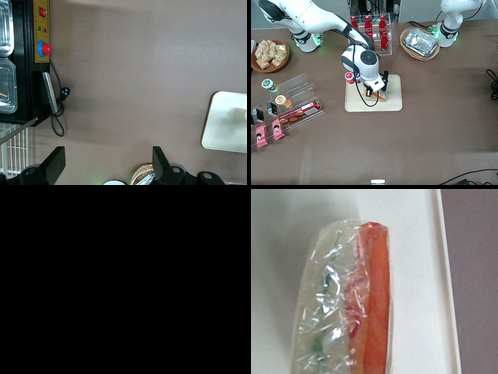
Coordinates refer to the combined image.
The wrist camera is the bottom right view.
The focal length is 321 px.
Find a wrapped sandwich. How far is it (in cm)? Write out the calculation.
Location: (347, 353)
Edges: (291, 352), (388, 361)
Span in the image = sqrt((388 - 291)^2 + (361 - 352)^2) = 97 px
Physical span: about 4.0 cm
Depth = focal length * physical span / span in the image = 321 * 4.0 / 97 = 13.2 cm
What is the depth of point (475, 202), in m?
0.257
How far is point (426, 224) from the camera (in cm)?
25.8
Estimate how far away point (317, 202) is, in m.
0.252
